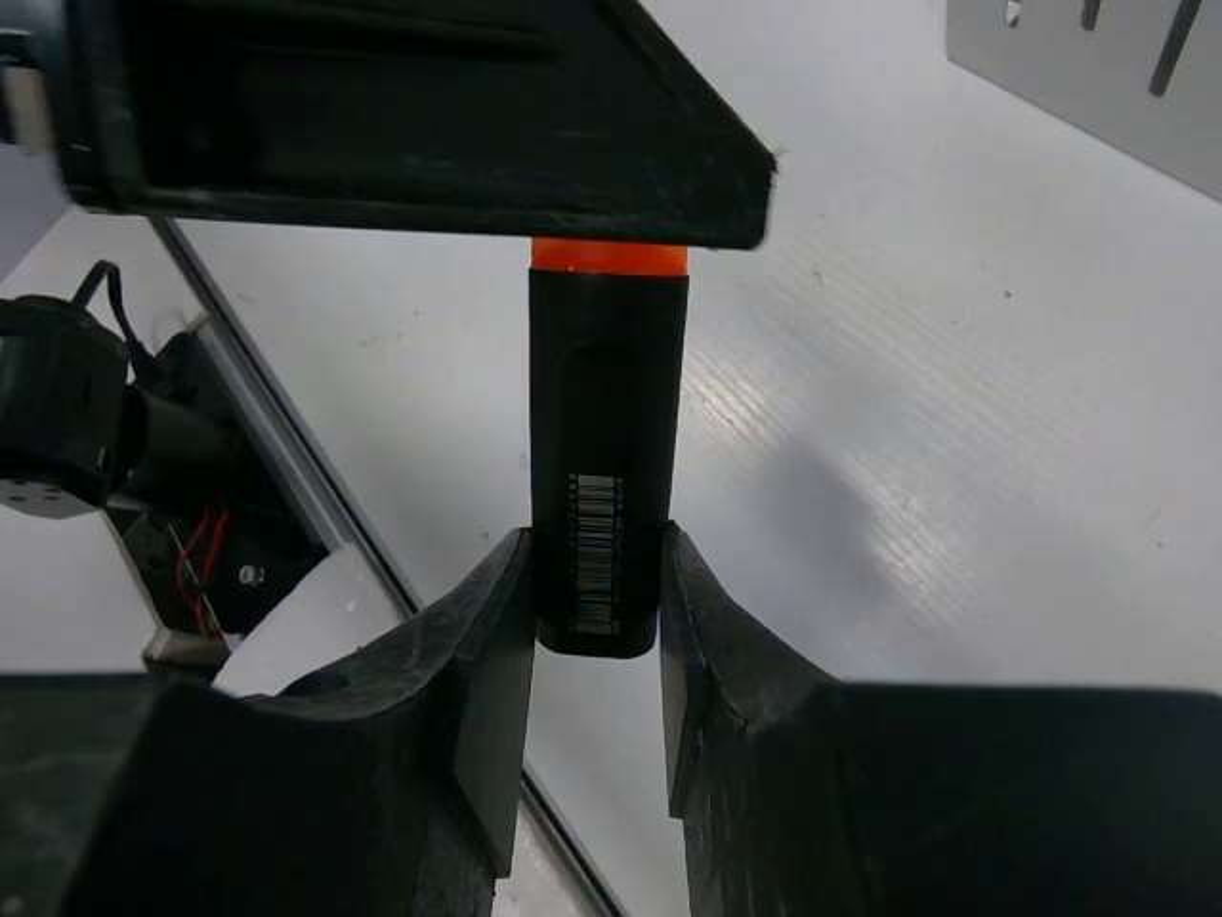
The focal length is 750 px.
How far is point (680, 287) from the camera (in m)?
0.126
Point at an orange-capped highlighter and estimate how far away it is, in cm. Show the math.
Pixel: (602, 459)
Edges: (531, 444), (672, 454)
Apparent size = sqrt((672 - 531)^2 + (454 - 444)^2) = 141 px
Physical size: about 2.5 cm
Depth = focal length * physical size / apparent size = 750 * 2.5 / 141 = 13.3 cm
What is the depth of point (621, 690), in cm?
31.4
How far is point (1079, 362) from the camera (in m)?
0.283
